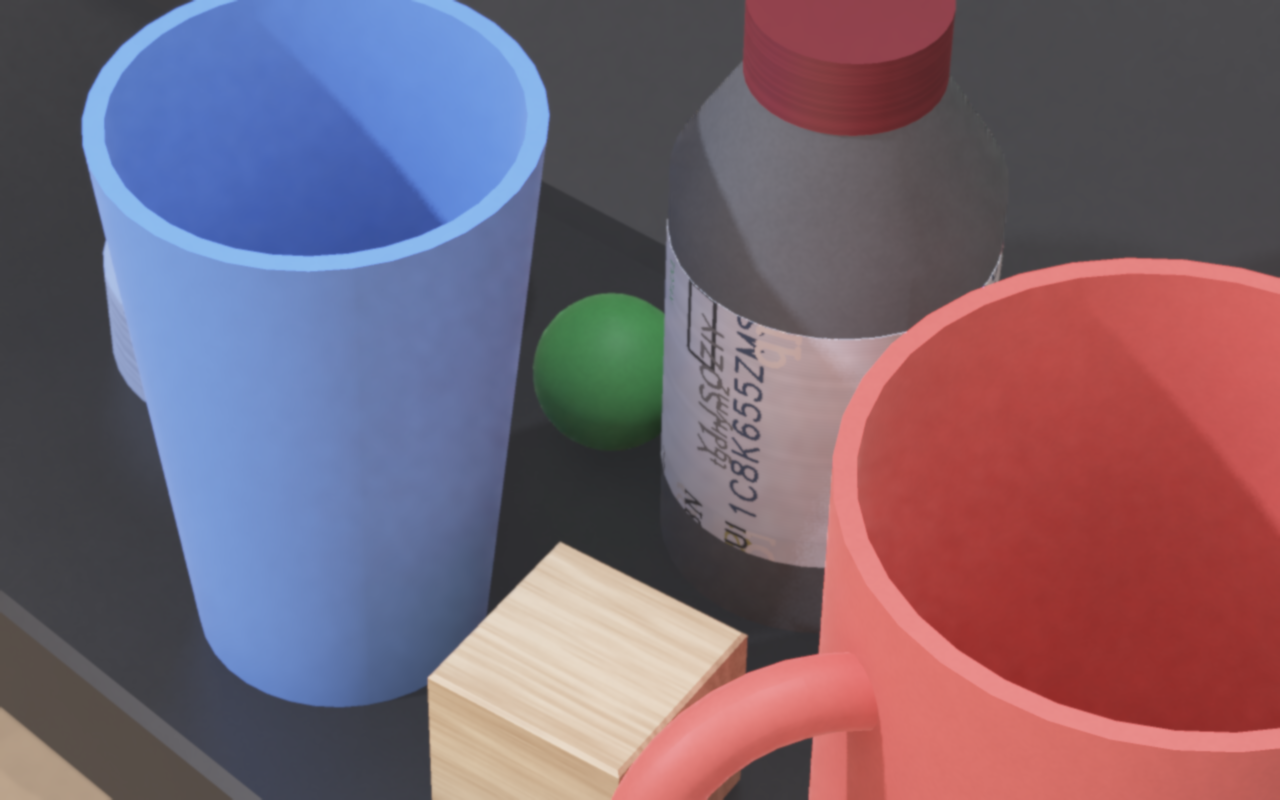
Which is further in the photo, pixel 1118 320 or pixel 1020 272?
pixel 1020 272

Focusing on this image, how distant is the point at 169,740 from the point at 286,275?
0.101 metres

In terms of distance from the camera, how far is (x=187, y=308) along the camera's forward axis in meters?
0.511

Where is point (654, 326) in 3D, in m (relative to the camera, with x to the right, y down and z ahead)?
(0.002, -0.012, 0.602)

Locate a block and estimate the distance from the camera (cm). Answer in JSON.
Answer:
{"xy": [571, 684], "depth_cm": 53.3}

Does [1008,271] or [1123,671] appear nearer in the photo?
[1123,671]

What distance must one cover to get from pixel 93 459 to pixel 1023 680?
162 millimetres

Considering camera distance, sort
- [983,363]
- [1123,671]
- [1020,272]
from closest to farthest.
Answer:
[983,363]
[1123,671]
[1020,272]

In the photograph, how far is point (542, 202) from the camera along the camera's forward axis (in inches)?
25.88

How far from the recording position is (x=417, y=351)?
517 millimetres

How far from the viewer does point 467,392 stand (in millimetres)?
531

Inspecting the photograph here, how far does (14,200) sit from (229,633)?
12.4 cm

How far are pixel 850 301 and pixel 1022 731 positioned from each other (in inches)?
4.31

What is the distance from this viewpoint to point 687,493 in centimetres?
58.1

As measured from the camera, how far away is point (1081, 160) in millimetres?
660

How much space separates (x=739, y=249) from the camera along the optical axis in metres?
0.539

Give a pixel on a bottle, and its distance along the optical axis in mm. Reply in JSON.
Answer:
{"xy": [807, 275], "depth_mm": 536}

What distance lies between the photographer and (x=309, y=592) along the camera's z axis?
21.73 inches

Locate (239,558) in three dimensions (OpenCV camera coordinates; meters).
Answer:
(-0.059, 0.023, 0.551)
